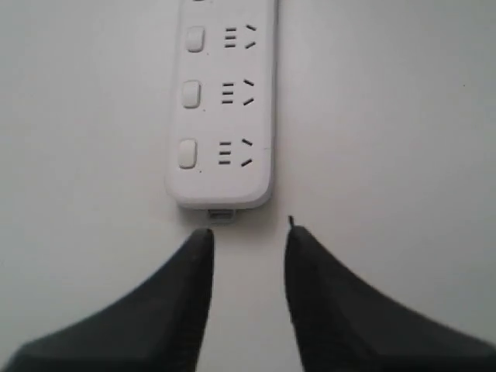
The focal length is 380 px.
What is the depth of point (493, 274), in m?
0.236
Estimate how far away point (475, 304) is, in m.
0.233
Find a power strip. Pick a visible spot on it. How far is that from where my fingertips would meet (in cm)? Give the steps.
Where the fingertips would meet: pixel (251, 270), depth ~ 12.0 cm
Power strip: pixel (221, 155), depth ~ 24.8 cm
Forward = object depth - fingertip depth = 24.8 - 12.0 = 12.8 cm
Right of the fingertips ~ -1.8 cm
Down from the fingertips ~ -4.1 cm
Total distance = sqrt(forward**2 + right**2 + down**2) = sqrt(12.8**2 + (-1.8)**2 + (-4.1)**2) = 13.6 cm
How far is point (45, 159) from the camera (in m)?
0.300
